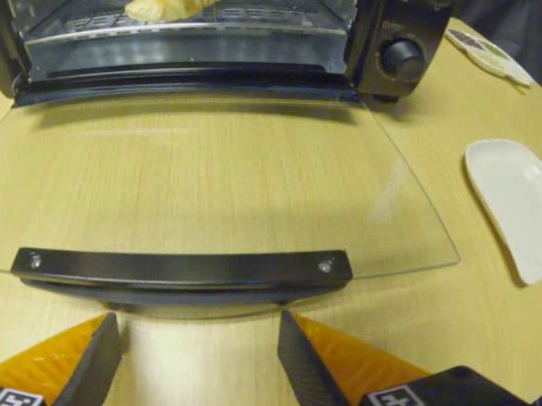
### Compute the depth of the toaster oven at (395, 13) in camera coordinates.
18.3 centimetres

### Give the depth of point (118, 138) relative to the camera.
21.8 centimetres

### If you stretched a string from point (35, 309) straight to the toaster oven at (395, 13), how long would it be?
31.0 centimetres

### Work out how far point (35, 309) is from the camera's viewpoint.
13.8 centimetres

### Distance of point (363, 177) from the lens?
22.9 centimetres

